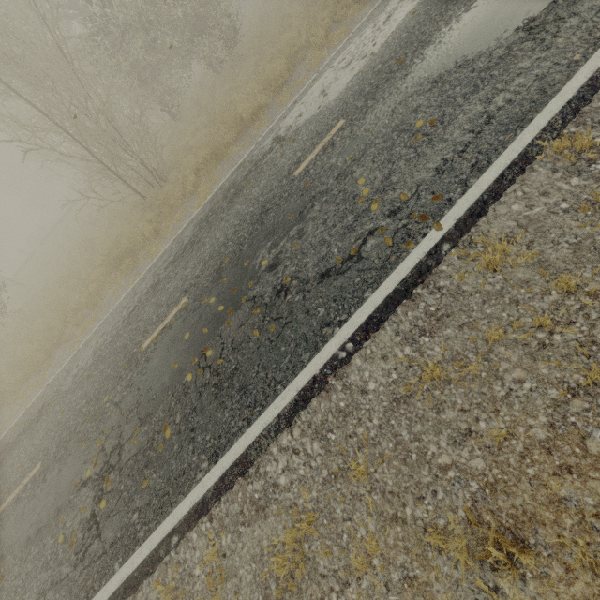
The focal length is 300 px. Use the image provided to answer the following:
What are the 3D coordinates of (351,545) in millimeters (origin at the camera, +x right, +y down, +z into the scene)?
(470, 2254, 2758)

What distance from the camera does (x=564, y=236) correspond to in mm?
2965

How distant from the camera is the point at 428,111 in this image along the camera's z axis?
15.7ft

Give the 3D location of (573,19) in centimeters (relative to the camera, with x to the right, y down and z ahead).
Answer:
(364, -374, 400)

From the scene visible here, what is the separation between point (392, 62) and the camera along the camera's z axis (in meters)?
6.19

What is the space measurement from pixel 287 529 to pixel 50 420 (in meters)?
7.68

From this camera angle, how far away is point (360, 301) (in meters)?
3.84

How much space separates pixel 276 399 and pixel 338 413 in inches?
34.3

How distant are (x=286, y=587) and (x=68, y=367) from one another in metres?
9.08

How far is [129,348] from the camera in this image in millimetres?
6910

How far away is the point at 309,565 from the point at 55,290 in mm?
18852

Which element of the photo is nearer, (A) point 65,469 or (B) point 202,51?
(A) point 65,469

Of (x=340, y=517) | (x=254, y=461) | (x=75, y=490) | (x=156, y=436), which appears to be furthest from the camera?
(x=75, y=490)

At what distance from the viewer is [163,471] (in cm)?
439

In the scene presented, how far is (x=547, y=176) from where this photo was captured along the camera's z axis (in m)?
3.33

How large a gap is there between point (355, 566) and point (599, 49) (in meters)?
6.21

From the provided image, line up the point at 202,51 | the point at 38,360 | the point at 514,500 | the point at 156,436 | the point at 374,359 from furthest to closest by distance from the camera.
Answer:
the point at 202,51 > the point at 38,360 > the point at 156,436 > the point at 374,359 > the point at 514,500

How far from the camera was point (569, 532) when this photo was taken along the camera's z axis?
205 centimetres

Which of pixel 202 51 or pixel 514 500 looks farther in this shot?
pixel 202 51

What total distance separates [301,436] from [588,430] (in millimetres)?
2586

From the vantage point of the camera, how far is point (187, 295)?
6.47m

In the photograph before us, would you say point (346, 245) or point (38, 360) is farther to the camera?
point (38, 360)

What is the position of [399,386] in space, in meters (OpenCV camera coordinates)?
(1.06, 0.92, 3.20)
